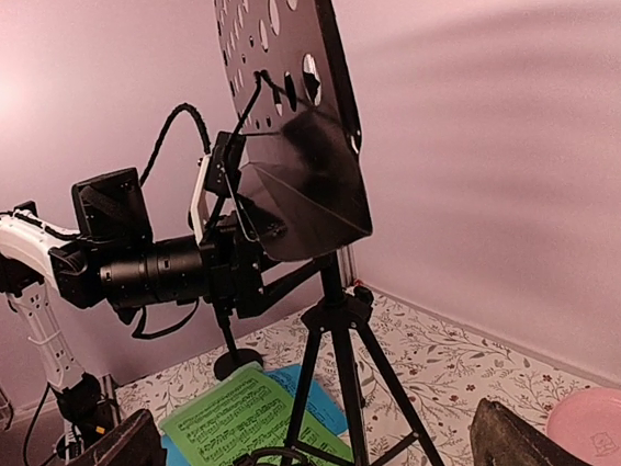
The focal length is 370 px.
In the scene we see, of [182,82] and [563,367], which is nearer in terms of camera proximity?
[563,367]

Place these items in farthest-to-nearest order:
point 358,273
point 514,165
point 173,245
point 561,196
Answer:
point 358,273
point 514,165
point 561,196
point 173,245

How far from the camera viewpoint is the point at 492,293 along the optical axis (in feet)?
2.277

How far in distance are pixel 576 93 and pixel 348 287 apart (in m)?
0.779

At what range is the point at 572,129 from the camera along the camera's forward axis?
46.8 cm

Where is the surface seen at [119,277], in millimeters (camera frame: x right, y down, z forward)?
(-166, 38, 295)

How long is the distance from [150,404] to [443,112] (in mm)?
836

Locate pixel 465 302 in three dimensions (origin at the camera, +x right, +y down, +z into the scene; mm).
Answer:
(339, 150, 760)

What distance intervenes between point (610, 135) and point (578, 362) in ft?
1.341

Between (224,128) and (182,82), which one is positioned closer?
(182,82)

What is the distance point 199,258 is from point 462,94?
0.570m

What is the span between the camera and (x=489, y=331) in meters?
0.725

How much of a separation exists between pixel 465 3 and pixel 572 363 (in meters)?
0.687

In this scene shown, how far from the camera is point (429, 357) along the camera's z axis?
26.95 inches

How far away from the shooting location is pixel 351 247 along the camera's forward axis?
42.72 inches

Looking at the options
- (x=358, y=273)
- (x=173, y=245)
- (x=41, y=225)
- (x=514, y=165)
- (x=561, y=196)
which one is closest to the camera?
(x=173, y=245)

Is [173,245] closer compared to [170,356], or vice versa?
[173,245]

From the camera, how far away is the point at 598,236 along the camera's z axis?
474 millimetres

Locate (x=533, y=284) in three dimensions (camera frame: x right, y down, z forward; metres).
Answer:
(0.414, 0.094, 0.605)

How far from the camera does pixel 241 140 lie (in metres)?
0.291

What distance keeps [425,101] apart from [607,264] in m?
0.464

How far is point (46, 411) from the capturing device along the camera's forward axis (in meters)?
0.649

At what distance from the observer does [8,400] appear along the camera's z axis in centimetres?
63.3
